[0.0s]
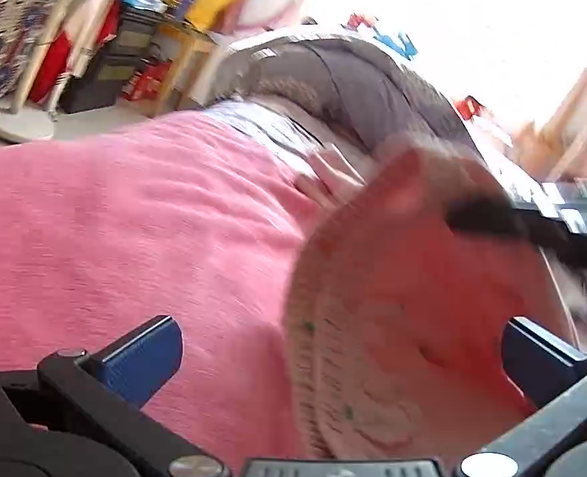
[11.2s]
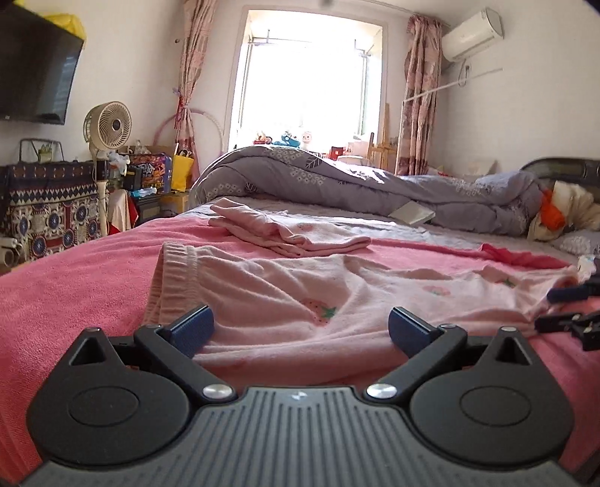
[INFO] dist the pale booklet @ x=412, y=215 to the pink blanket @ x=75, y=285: 41.0 inches.
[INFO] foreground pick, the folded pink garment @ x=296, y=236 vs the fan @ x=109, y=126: The folded pink garment.
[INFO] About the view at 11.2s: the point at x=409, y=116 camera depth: 89.3 inches.
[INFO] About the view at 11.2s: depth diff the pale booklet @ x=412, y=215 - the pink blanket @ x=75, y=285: 33.0 inches.
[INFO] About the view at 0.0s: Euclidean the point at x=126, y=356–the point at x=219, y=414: 2.5 inches.
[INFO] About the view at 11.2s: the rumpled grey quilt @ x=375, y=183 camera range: 43.9 inches.
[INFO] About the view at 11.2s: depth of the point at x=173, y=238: 14.3 inches.
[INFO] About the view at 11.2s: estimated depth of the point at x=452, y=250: 22.7 inches.
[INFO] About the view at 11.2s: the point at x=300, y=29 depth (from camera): 98.5 inches.
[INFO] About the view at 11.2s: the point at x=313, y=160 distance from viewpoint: 44.1 inches.
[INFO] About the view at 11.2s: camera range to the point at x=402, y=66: 91.0 inches.
